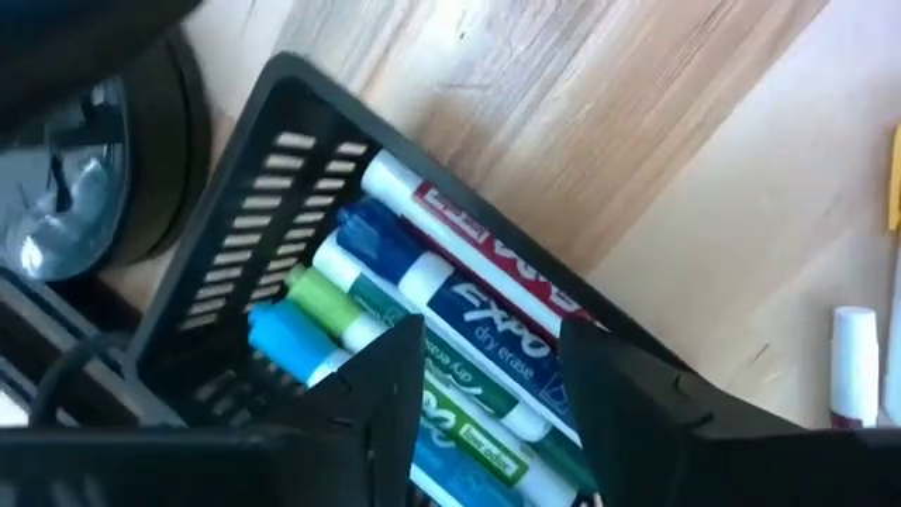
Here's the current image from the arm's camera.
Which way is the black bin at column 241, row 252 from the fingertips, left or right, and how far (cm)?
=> left by 7.4 cm
